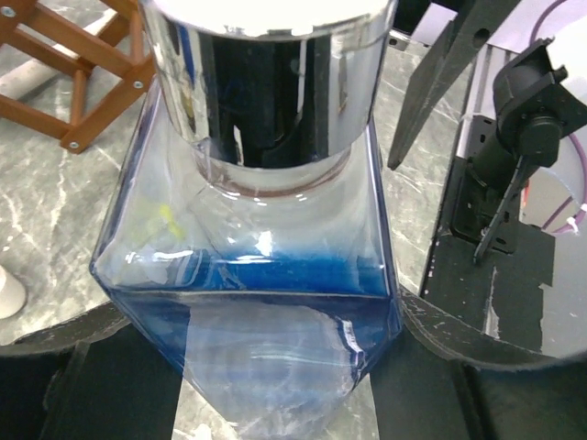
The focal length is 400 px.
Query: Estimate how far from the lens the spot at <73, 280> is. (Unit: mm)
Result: 345 millimeters.
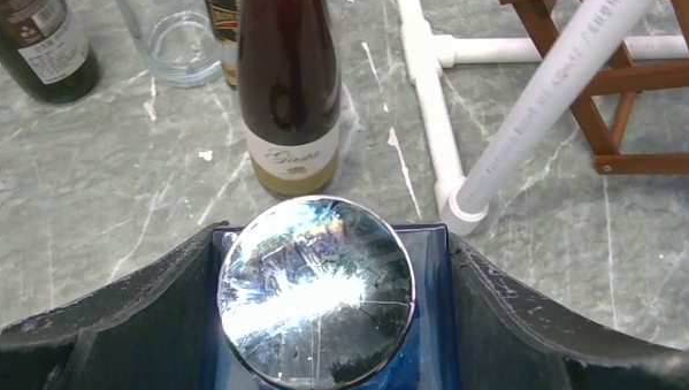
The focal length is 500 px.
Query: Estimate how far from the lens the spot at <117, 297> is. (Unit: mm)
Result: 91 millimeters.
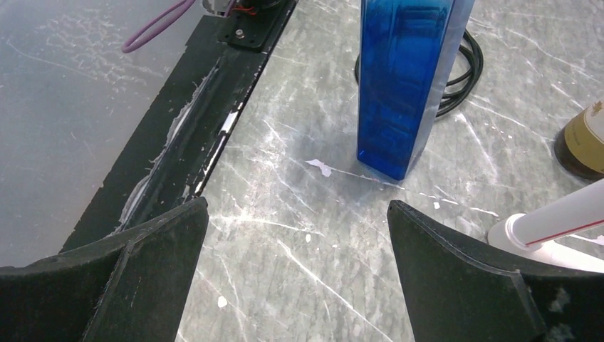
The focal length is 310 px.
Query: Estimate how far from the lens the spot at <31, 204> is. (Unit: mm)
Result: 361 millimeters.
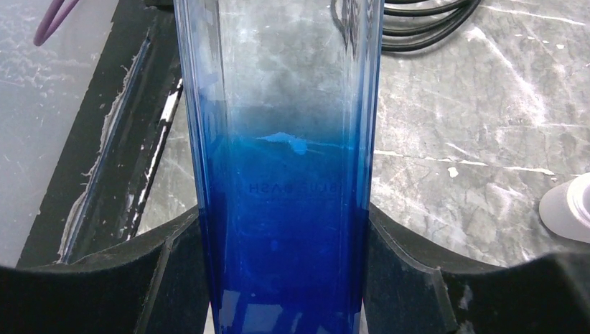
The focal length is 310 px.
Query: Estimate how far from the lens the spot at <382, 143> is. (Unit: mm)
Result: 246 millimeters.
